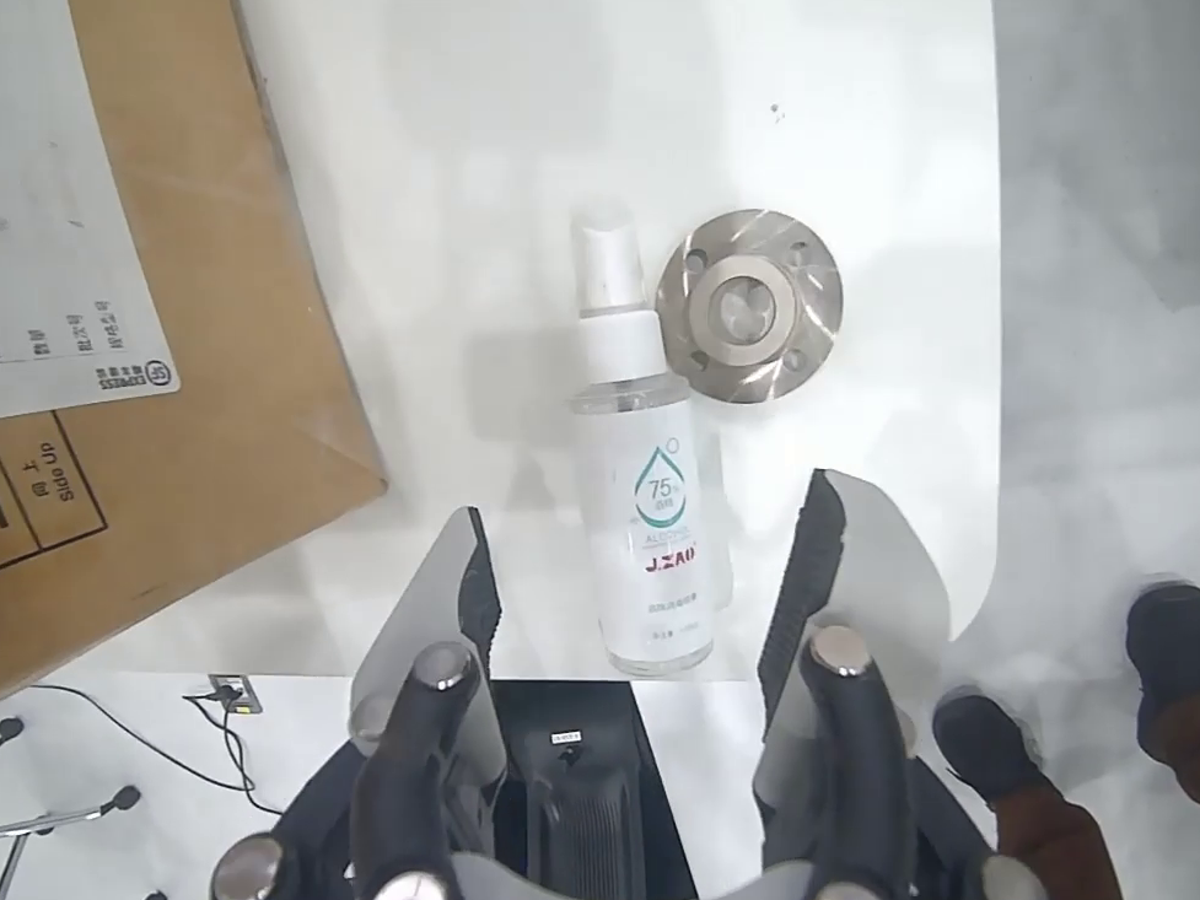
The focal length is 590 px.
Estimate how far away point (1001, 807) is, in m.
0.798
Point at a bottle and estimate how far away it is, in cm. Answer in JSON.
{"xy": [636, 468], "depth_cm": 15.9}
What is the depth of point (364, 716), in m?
0.084
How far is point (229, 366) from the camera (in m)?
0.180
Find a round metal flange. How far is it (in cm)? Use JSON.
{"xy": [751, 287], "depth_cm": 17.1}
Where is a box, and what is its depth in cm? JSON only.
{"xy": [161, 495], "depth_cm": 15.4}
